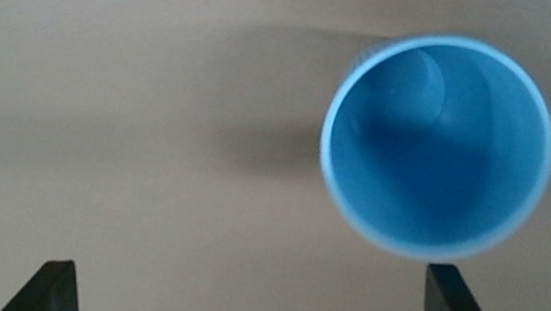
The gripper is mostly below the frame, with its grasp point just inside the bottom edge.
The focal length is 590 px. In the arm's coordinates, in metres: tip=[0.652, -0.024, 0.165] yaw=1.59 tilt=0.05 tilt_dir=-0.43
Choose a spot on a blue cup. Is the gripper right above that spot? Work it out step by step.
Blue cup: at (437, 137)
Where the gripper would land: (275, 153)
Gap right in the picture ~ 0.085 m
Gap up in the picture ~ 0.009 m
Picture right, in the arm's axes = (cos(yaw), sin(yaw)) = (cos(1.59), sin(1.59)) = (-0.019, 1.000)
Picture up, in the arm's axes = (-sin(yaw), cos(yaw)) = (-1.000, -0.019)
Move = gap right * picture right + gap up * picture up = 0.085 * (-0.019, 1.000) + 0.009 * (-1.000, -0.019) = (-0.011, 0.085) m
Target = tip + move = (0.652, -0.024) + (-0.011, 0.085) = (0.641, 0.061) m
Distance to move = sqrt((-0.011)**2 + 0.085**2) = 0.086 m
Lined up (within 0.02 m)? 0.086 >= 0.02, so no
